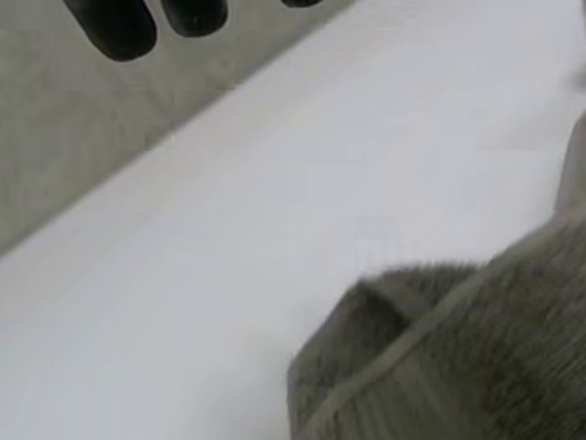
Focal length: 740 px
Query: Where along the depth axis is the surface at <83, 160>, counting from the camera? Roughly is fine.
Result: 0.68 m
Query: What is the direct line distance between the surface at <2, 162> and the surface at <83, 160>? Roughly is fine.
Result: 0.06 m
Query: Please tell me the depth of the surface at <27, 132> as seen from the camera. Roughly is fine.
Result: 0.66 m
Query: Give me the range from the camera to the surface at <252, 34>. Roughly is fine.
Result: 0.73 m
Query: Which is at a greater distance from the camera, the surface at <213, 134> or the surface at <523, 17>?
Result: the surface at <213, 134>
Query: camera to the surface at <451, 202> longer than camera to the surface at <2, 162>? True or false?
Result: false
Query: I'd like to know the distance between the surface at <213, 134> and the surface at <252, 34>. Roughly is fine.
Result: 0.14 m
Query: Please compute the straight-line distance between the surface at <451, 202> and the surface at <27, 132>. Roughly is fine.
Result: 0.43 m
